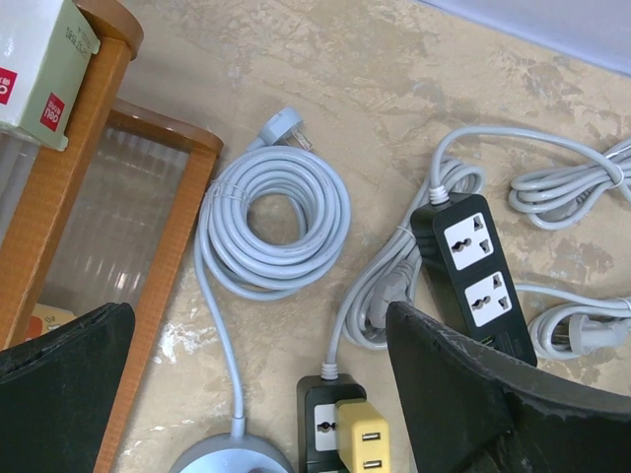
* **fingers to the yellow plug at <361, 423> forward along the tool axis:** 1.6 centimetres
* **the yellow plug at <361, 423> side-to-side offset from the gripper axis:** Right by 6.1 centimetres
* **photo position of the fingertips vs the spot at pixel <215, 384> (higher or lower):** Higher
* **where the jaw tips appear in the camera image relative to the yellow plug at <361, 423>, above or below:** Above
